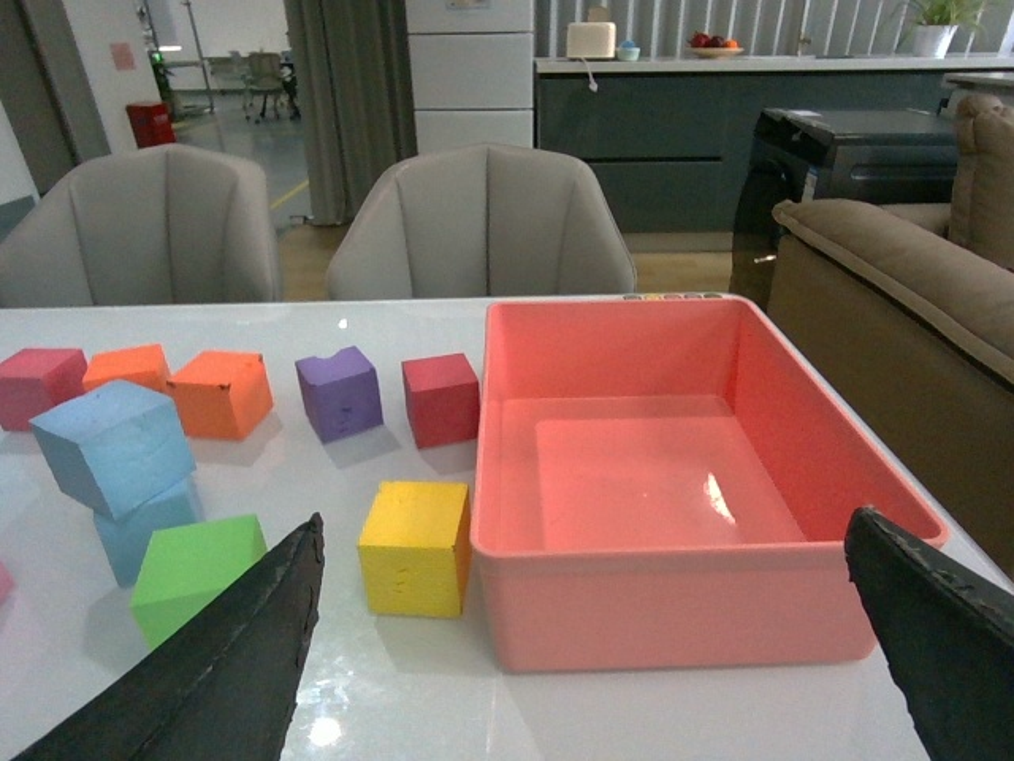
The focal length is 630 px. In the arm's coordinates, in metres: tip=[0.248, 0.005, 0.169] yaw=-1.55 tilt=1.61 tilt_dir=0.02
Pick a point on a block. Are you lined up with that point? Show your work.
Block: at (414, 539)
Going straight down, the gripper lands: below the picture
Gap right in the picture ~ -0.072 m
Gap up in the picture ~ 0.217 m
Picture right, in the arm's axes = (cos(yaw), sin(yaw)) = (cos(-1.55), sin(-1.55)) = (0.021, -1.000)
Picture up, in the arm's axes = (-sin(yaw), cos(yaw)) = (1.000, 0.021)
Move = gap right * picture right + gap up * picture up = -0.072 * (0.021, -1.000) + 0.217 * (1.000, 0.021) = (0.215, 0.077) m
Goal = tip + move = (0.248, 0.005) + (0.215, 0.077) = (0.463, 0.082) m
Length of the move = sqrt(0.215**2 + 0.077**2) = 0.228 m
Lined up (within 0.02 m)? 0.228 >= 0.02, so no
